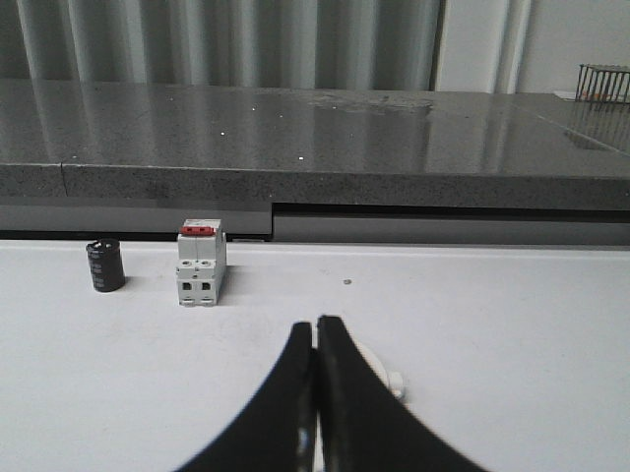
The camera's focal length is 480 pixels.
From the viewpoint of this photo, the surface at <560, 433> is 33.9 cm away.
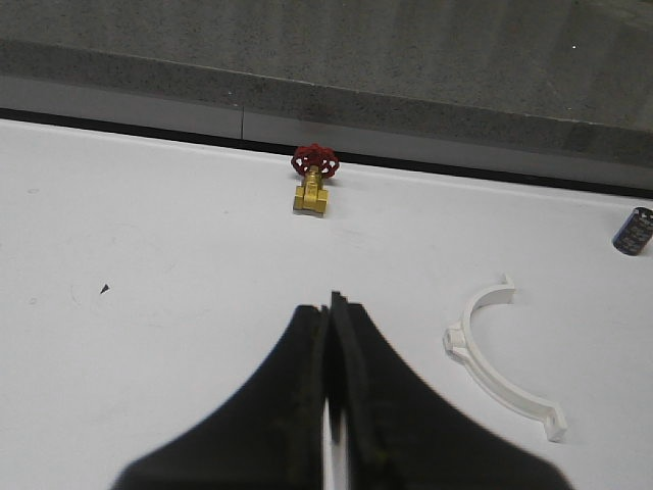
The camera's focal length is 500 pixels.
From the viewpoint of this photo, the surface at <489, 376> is 38.6 cm away.
